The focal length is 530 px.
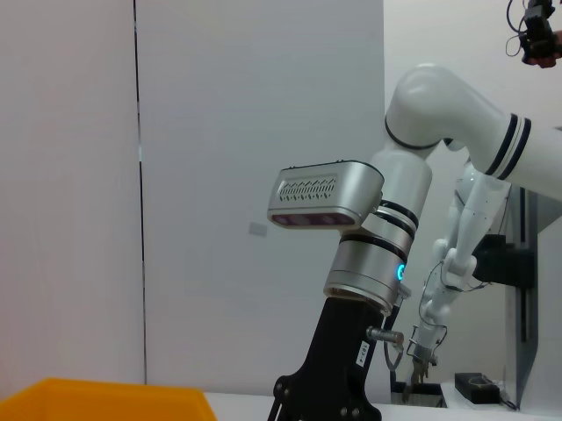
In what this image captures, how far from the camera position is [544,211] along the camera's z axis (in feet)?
6.155

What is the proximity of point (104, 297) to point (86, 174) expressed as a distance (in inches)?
7.26

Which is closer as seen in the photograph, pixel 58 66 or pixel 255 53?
pixel 58 66

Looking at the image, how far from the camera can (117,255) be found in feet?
2.715

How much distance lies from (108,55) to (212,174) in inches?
9.36

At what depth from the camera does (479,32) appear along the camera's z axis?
2484 millimetres

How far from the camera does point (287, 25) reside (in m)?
0.844

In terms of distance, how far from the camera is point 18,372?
2.022 feet

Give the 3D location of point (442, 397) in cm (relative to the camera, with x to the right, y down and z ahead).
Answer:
(68.1, 75.6, 220.1)

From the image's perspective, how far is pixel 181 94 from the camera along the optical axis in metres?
0.877

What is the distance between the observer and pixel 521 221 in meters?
1.952

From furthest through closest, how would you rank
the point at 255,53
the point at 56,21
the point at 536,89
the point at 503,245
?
the point at 536,89, the point at 503,245, the point at 255,53, the point at 56,21

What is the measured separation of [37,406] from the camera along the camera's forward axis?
0.563 meters

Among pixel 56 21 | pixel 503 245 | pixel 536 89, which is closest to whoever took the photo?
pixel 56 21

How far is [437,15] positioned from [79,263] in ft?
7.481

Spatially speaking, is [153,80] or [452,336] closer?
[153,80]

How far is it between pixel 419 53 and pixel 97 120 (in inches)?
82.38

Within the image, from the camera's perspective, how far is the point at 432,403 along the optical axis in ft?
8.044

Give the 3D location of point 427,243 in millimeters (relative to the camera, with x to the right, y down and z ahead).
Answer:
(727, 146, 2564)

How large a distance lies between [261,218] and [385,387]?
0.324m

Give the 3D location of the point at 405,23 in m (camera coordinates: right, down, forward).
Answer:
(0.615, -0.899, 2.550)

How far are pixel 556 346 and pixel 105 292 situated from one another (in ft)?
5.516
